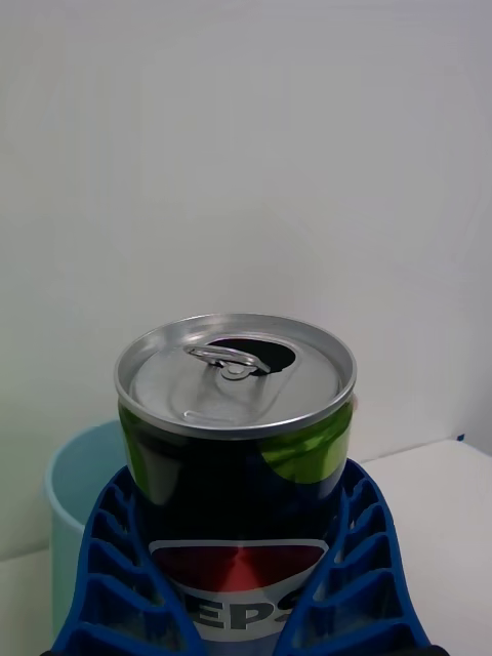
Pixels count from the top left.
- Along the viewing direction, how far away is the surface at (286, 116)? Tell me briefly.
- The depth of the surface at (286, 116) is 46.5 centimeters.
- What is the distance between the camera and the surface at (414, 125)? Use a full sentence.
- The distance from the camera to the surface at (414, 125) comes out to 55.8 centimeters.
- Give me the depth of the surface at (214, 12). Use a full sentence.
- In this image, the depth of the surface at (214, 12) is roughly 39.0 centimeters.
